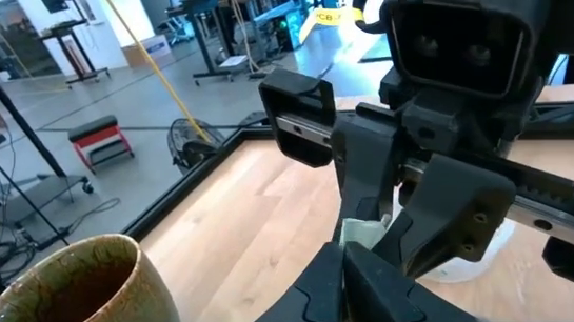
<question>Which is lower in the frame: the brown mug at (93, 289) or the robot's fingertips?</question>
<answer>The brown mug at (93, 289).</answer>
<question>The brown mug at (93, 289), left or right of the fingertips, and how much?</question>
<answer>Left: 18.7 centimetres.</answer>
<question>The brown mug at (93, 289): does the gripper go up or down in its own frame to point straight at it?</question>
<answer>Down.</answer>
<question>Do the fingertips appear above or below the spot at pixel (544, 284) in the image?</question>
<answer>Above.</answer>
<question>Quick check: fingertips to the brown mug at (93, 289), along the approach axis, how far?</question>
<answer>13.6 centimetres.</answer>
